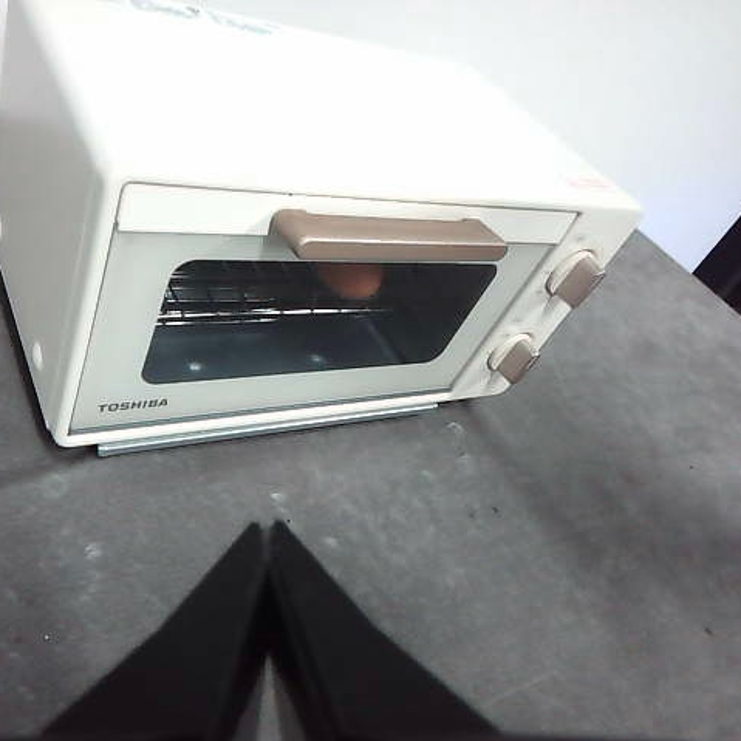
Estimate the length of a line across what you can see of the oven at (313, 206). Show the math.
Physical size: about 26.9 cm
Edges: (313, 33), (313, 426)
Size in pixels = 426 - 33 = 393 px
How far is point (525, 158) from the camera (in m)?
0.445
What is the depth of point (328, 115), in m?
0.392
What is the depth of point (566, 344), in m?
0.730
